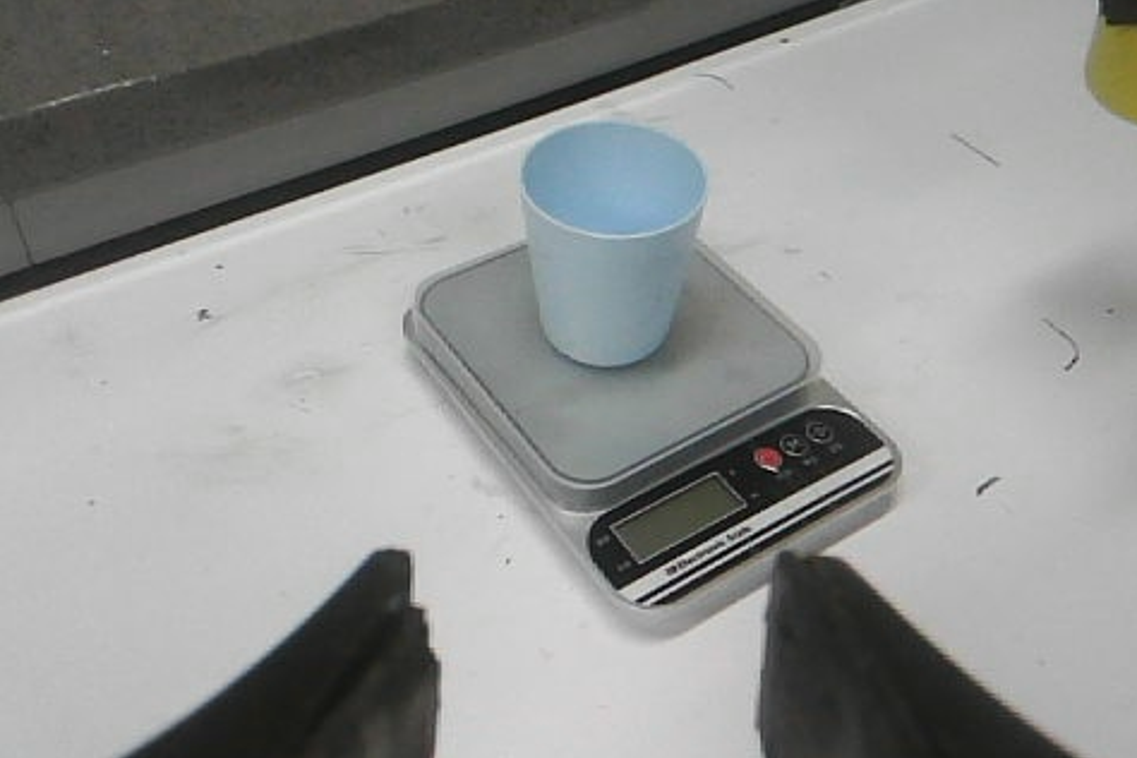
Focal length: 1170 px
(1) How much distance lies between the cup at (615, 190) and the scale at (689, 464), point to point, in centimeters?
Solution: Approximately 12.0 cm
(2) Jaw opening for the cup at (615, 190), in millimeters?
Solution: Approximately 64 mm
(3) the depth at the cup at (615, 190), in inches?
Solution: Approximately 19.6 in
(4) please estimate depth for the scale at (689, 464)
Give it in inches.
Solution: Approximately 19.0 in
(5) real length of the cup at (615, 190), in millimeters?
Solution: Approximately 101 mm
